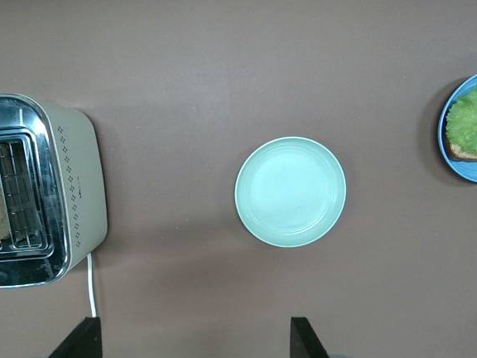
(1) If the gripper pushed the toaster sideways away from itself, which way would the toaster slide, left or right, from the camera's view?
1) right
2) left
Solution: 2
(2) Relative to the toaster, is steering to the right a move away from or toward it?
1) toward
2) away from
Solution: 2
